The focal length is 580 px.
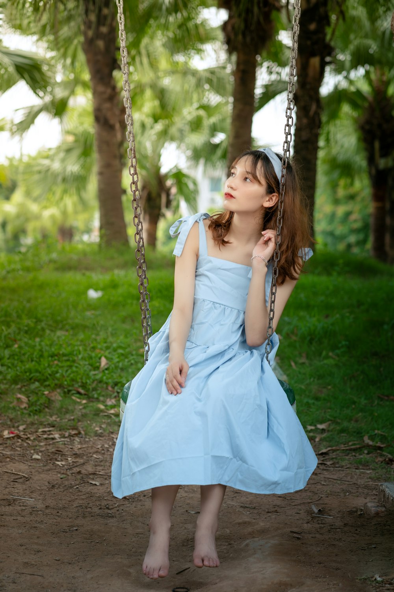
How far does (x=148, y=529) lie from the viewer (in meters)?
2.69

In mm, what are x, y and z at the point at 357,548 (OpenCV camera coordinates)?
(679, 1068, 2457)

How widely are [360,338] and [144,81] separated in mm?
9183

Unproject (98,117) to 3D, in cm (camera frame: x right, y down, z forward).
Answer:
(-151, -273, 891)

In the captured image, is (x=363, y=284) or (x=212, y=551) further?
(x=363, y=284)

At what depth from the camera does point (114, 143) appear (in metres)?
8.98

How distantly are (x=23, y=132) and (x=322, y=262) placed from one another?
23.0ft

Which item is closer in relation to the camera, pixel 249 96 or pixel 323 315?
pixel 323 315

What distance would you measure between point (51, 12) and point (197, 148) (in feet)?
22.5

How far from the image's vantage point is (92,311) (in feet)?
19.7

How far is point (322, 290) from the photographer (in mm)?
6949

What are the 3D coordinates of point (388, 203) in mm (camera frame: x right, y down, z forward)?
(4742, -2276, 14367)

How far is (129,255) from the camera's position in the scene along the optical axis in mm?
8680

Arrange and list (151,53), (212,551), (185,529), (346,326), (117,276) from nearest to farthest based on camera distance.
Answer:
(212,551) → (185,529) → (346,326) → (117,276) → (151,53)

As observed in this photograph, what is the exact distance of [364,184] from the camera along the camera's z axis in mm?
21562

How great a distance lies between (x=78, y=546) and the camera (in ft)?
8.04

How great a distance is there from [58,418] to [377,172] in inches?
431

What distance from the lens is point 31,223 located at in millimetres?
27938

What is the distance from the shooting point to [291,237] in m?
2.63

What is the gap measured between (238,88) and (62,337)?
457 centimetres

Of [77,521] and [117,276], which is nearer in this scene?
[77,521]

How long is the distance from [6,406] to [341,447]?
7.71ft

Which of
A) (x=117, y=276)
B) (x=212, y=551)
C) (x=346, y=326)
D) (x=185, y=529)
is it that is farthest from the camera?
(x=117, y=276)
